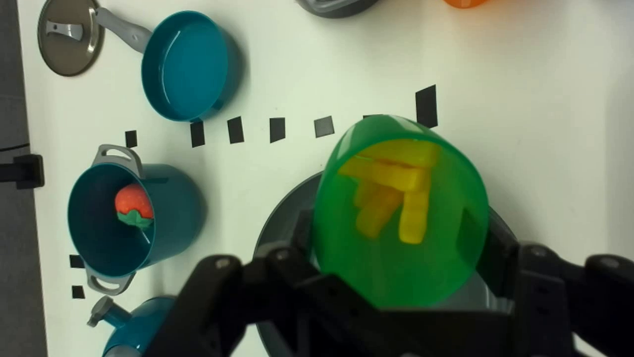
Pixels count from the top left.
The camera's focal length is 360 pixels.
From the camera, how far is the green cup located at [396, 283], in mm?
The depth is 162mm.
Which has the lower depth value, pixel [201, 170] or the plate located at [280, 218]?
That's the plate located at [280, 218].
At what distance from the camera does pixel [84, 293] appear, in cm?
I'd say 49cm.
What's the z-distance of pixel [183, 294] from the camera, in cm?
Its depth is about 10cm.
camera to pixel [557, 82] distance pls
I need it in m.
That's 0.29m.
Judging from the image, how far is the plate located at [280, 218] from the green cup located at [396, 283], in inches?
Approximately 8in.
